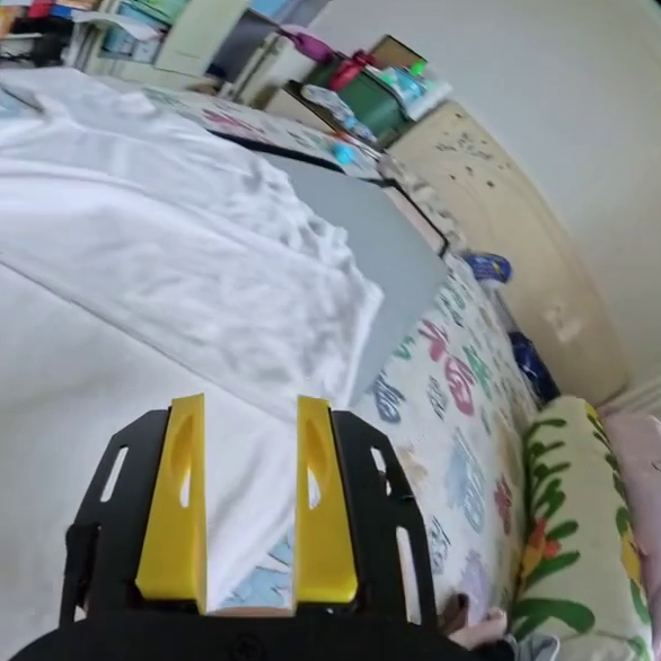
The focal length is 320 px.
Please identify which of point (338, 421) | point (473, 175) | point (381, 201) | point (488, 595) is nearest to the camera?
point (338, 421)

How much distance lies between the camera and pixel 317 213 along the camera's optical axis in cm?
64.1

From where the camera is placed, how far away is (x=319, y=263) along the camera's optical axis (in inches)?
18.73

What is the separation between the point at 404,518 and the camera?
7.2 cm

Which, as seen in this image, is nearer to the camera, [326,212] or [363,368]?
[363,368]

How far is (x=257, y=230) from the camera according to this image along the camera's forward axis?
430 mm

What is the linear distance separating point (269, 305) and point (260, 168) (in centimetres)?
33.7

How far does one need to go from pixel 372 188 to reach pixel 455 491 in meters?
1.115

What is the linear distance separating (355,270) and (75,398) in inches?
18.19

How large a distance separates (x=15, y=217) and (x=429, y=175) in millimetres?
2231

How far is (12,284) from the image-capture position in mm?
165

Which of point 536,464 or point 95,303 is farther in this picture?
point 536,464

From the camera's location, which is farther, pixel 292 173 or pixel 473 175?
pixel 473 175

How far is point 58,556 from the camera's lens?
0.334ft

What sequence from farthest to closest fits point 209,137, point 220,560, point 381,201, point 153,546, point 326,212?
1. point 381,201
2. point 326,212
3. point 209,137
4. point 220,560
5. point 153,546

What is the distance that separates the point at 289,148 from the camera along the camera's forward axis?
885 millimetres

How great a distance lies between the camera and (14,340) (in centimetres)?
14.8

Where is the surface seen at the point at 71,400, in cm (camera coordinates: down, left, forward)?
(3.9, 16.7, 15.9)

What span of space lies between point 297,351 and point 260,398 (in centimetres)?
8.0

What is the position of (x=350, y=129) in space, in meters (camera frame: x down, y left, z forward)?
(-1.190, -0.170, 1.769)

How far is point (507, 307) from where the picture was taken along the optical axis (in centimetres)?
199.9

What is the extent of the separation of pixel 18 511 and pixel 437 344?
0.729 metres

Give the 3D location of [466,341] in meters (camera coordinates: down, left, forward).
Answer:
(0.017, -0.407, 0.941)
